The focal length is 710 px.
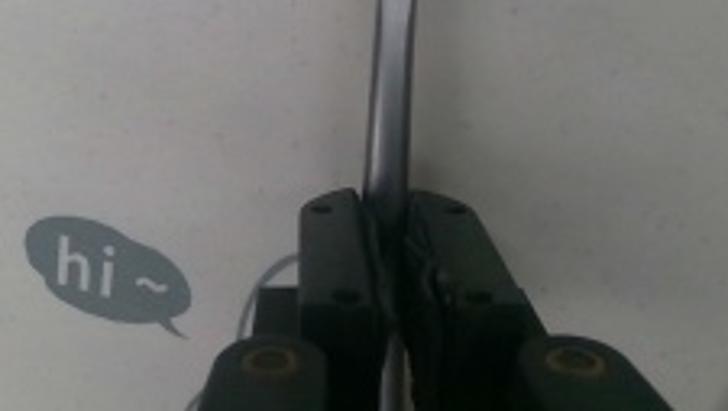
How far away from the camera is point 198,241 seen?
0.408ft

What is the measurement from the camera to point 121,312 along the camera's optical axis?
13.1cm

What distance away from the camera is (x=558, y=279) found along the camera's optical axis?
0.118 meters

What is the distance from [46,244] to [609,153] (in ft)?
0.328

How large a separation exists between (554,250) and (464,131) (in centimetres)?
2.5

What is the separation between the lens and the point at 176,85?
0.380 feet

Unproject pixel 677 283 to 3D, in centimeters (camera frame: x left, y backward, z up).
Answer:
(-5.0, -11.5, -1.2)

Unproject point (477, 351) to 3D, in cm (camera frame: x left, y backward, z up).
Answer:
(-1.2, -7.4, -1.5)

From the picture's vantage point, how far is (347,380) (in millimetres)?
75

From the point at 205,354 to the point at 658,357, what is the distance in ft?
0.262

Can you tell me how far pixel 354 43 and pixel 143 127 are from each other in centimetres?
3.9

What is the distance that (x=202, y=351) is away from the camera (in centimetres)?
13.1

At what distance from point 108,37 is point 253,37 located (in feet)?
0.083

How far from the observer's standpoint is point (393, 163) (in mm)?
95

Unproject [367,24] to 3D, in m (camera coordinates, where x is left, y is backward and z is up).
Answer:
(0.000, -0.109, 0.028)

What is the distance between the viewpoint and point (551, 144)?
0.363 ft

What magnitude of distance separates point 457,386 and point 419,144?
0.144ft

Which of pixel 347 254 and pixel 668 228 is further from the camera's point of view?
pixel 668 228

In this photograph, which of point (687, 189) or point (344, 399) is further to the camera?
point (687, 189)

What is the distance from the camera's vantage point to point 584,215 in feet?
0.373

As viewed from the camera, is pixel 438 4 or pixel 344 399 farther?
pixel 438 4
